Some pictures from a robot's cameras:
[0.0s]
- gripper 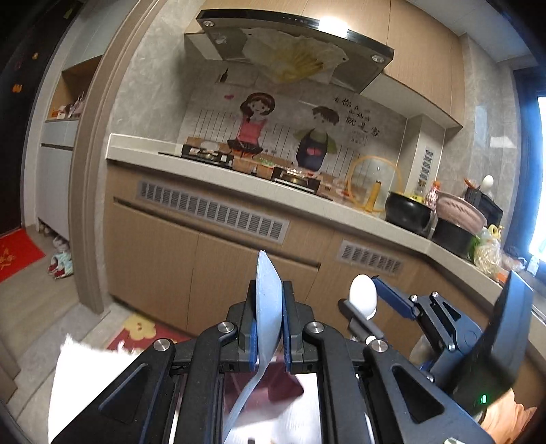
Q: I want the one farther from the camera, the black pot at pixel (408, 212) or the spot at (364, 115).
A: The spot at (364, 115)
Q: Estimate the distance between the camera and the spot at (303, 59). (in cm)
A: 75.8 centimetres
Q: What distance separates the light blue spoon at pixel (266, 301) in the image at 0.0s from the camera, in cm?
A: 9.4 centimetres
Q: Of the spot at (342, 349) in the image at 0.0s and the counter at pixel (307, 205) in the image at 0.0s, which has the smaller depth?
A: The spot at (342, 349) in the image at 0.0s
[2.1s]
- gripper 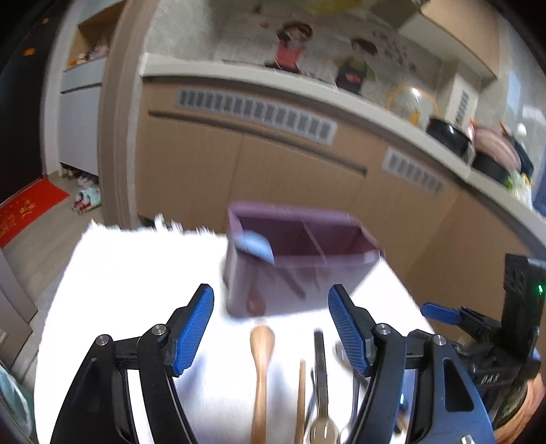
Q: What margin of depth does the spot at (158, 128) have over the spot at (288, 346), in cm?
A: 47.6 centimetres
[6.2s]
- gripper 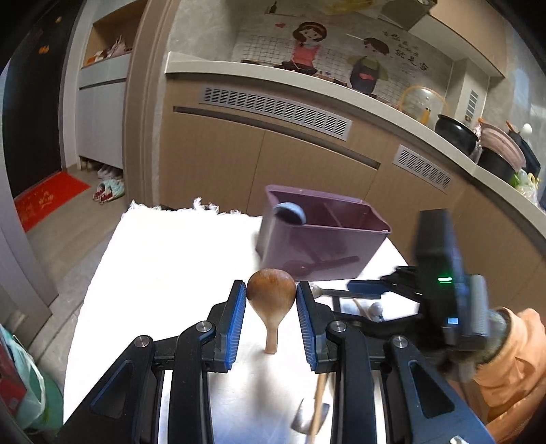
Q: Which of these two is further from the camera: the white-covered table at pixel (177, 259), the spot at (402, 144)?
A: The spot at (402, 144)
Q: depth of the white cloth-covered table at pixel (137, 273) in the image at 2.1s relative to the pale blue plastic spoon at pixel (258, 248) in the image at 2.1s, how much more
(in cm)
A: 7.8 centimetres
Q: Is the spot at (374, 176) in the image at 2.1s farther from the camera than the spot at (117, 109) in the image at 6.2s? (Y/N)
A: N
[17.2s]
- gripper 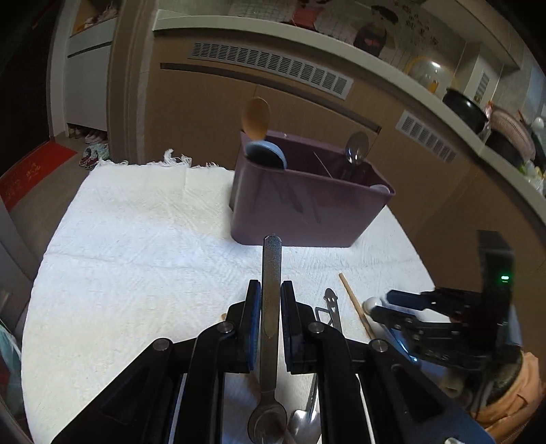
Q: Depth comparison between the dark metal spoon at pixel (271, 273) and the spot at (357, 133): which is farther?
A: The spot at (357, 133)
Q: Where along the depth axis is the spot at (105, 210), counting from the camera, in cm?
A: 20.6 centimetres
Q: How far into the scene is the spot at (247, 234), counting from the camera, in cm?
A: 23.1 centimetres
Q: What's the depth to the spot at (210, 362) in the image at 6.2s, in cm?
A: 6.2 centimetres
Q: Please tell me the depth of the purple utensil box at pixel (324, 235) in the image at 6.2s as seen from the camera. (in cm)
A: 25.4 centimetres
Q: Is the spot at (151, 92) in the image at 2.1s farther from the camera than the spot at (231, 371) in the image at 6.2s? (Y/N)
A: Y
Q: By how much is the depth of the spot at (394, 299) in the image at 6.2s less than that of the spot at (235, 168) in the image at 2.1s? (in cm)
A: 42.2 centimetres
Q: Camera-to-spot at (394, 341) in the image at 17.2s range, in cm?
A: 20.1 centimetres
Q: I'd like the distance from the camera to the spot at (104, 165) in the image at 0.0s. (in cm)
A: 64.6 centimetres
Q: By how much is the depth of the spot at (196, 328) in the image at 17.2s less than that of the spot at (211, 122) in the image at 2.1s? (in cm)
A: 50.0 centimetres
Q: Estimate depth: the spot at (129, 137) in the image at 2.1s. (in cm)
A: 68.7 centimetres
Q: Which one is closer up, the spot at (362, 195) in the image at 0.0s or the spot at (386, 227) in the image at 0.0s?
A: The spot at (386, 227) in the image at 0.0s
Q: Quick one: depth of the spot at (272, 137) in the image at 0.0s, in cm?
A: 115.2 centimetres
